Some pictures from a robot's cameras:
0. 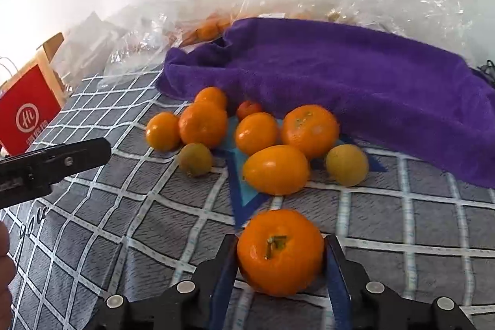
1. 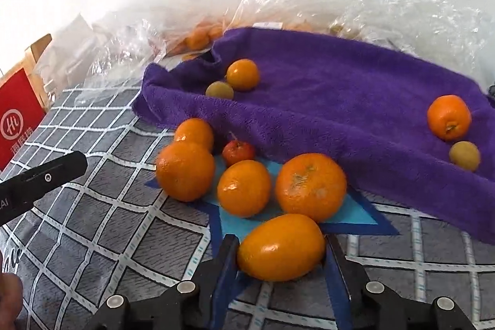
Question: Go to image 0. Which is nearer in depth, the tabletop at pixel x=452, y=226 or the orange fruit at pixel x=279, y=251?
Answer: the orange fruit

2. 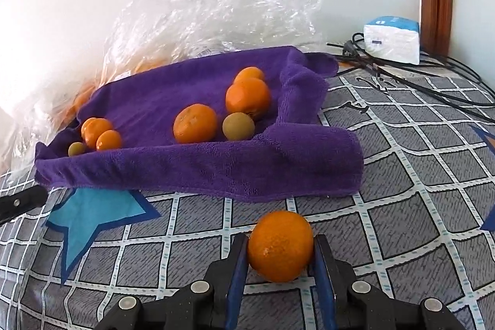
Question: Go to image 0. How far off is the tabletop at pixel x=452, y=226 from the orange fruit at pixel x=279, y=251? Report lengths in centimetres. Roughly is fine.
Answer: 12 cm

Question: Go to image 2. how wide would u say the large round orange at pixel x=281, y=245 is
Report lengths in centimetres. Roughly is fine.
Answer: 3 cm

